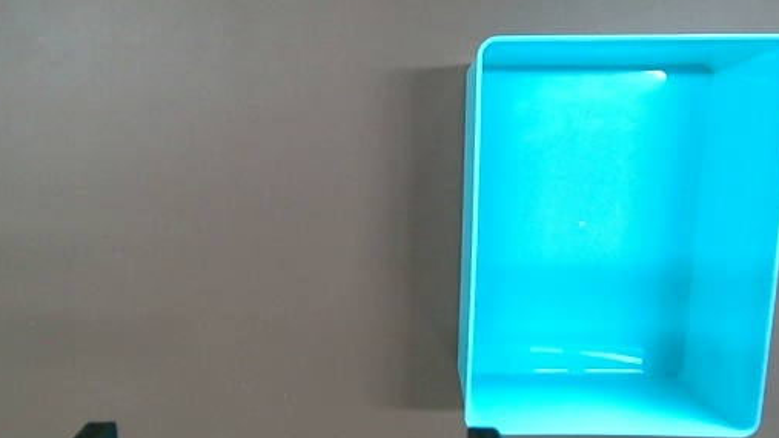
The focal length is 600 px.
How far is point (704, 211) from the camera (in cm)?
54.5
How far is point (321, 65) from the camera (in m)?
0.549
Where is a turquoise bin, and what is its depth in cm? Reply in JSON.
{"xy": [629, 166], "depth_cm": 55.1}
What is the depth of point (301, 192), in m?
0.568
